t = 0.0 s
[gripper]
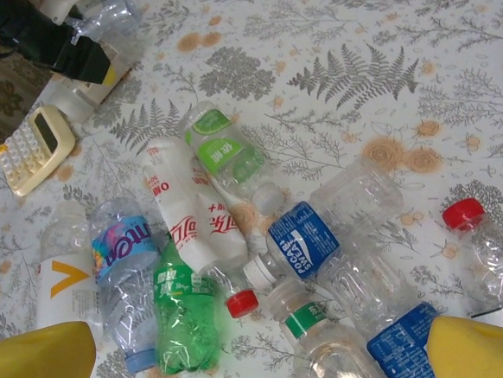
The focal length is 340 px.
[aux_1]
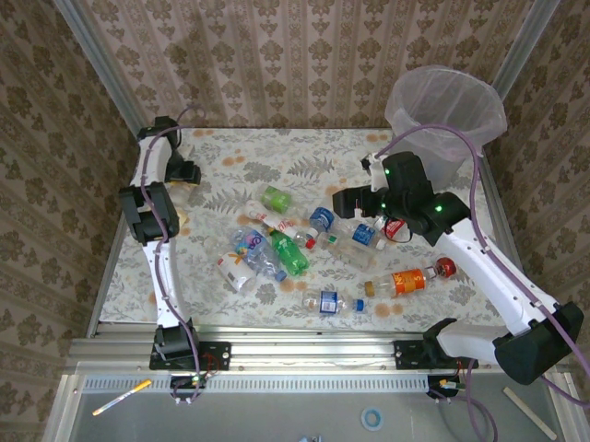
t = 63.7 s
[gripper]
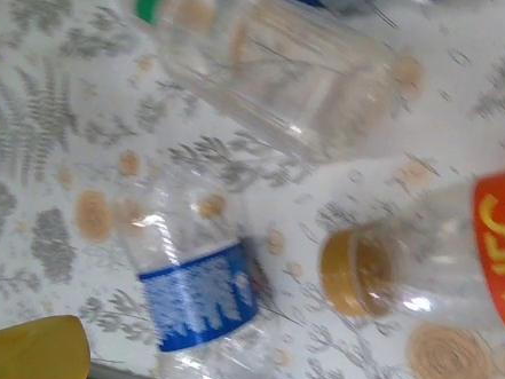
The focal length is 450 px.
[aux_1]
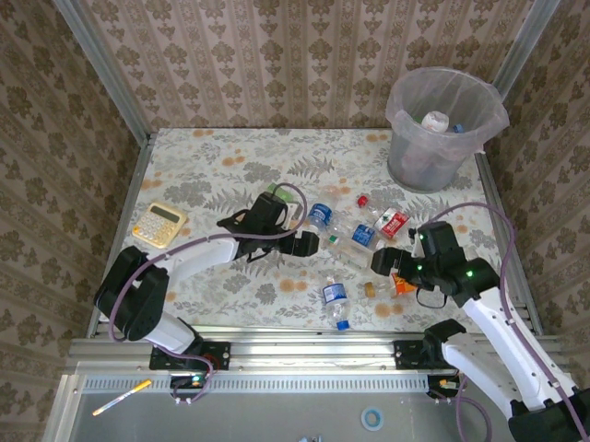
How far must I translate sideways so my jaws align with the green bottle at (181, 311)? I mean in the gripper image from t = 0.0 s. Left 73mm
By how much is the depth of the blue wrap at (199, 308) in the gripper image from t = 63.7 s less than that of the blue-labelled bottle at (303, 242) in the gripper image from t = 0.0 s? 82mm
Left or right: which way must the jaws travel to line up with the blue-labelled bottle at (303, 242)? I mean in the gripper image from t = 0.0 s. Right
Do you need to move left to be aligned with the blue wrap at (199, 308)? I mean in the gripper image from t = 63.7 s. Yes
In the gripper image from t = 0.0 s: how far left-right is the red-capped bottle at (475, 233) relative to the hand Right 195mm
